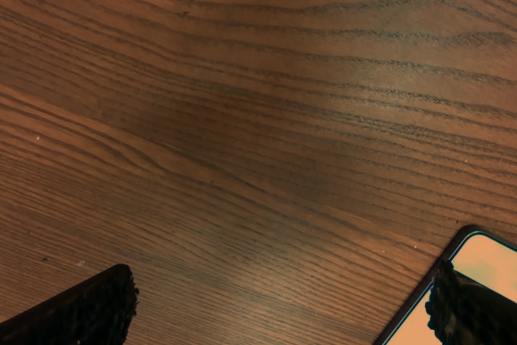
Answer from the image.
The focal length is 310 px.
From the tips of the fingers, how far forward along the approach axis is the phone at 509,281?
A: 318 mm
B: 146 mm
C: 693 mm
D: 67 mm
D: 67 mm
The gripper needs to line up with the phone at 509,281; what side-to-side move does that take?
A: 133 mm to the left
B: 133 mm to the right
B: 133 mm to the right
